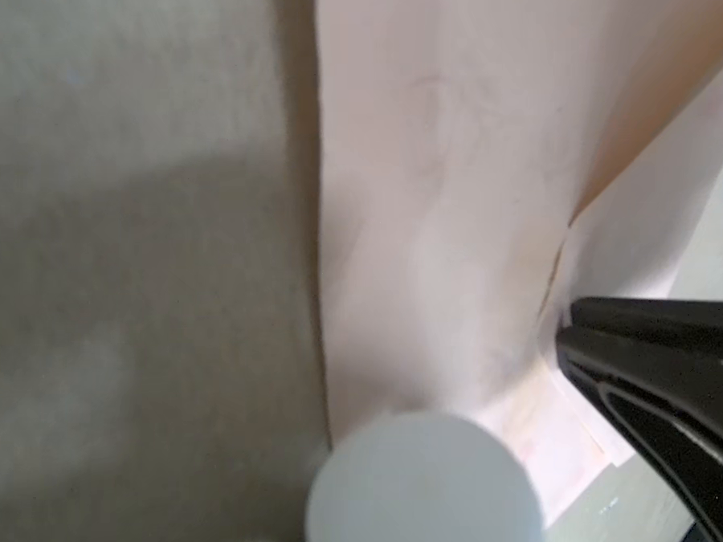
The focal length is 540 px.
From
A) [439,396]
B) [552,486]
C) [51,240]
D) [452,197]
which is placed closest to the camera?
[51,240]

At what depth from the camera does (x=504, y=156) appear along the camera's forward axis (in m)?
0.080

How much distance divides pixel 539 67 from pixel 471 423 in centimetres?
4.9

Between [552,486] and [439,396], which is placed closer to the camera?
[439,396]

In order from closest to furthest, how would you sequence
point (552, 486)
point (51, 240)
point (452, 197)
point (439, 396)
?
point (51, 240) < point (452, 197) < point (439, 396) < point (552, 486)

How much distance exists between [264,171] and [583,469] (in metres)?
0.142

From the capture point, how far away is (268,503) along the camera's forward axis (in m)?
0.086

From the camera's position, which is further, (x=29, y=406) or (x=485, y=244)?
(x=485, y=244)

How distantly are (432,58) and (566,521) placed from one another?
16.3cm

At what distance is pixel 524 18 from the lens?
71mm

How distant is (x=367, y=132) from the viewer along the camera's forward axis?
0.065 meters

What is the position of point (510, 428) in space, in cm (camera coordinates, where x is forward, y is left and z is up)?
(12.0, -3.4, -3.3)

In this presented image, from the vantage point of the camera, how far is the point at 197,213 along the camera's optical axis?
2.35 inches

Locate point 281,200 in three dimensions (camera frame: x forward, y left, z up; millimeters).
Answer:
(64, 9, 8)

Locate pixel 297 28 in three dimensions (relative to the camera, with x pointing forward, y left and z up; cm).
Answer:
(5.6, 0.6, 2.4)

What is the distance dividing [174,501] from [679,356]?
0.085m

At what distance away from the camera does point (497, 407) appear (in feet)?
0.369

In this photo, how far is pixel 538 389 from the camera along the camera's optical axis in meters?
0.122

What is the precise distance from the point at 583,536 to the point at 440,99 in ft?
0.609

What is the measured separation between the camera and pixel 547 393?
4.94 inches

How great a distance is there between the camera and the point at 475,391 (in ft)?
0.345

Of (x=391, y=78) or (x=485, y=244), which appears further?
(x=485, y=244)

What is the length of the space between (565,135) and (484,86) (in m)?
0.024
